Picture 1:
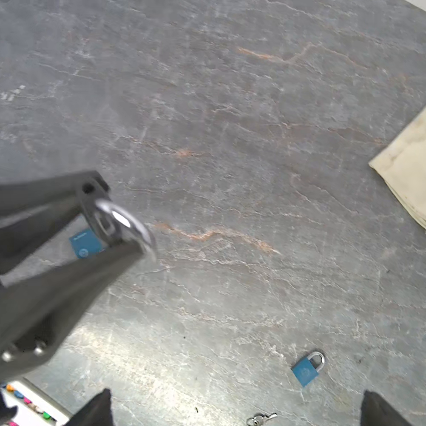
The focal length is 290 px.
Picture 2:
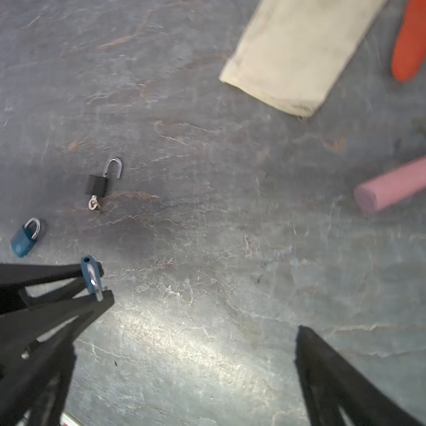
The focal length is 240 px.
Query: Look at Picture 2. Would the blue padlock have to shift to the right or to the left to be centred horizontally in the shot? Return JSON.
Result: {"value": "right"}
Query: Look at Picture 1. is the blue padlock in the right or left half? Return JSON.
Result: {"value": "right"}
